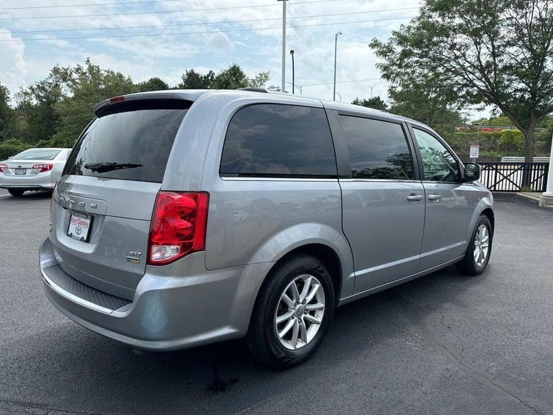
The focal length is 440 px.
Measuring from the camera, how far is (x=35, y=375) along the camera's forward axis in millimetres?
2954

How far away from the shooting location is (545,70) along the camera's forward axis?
51.3 ft

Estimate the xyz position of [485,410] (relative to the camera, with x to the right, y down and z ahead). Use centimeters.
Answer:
(124, 120, 258)

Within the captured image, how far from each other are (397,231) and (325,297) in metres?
0.97

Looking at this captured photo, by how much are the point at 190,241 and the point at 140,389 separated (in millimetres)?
1117

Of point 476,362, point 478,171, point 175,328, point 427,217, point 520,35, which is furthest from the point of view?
point 520,35

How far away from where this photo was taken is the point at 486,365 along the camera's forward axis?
3.12 meters

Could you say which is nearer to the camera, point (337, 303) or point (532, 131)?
point (337, 303)

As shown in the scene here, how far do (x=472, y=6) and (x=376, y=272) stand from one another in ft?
52.4

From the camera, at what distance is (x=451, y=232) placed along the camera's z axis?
4.55 m

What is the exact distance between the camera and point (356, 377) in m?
2.95

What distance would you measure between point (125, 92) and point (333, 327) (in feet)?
135

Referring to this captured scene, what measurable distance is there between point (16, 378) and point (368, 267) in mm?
2621

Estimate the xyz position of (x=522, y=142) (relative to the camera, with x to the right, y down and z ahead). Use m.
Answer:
(24.94, -6.62, 44.12)

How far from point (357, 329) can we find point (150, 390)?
5.77 ft

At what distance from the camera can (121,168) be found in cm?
272

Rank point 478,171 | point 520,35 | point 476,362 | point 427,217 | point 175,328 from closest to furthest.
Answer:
point 175,328 < point 476,362 < point 427,217 < point 478,171 < point 520,35

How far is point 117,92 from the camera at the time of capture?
132 feet

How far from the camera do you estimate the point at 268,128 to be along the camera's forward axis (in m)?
2.90

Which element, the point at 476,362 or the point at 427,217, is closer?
the point at 476,362

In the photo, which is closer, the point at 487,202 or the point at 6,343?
the point at 6,343

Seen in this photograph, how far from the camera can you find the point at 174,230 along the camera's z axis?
239cm

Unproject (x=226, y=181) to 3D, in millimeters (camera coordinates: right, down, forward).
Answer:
(-292, -150, 2547)
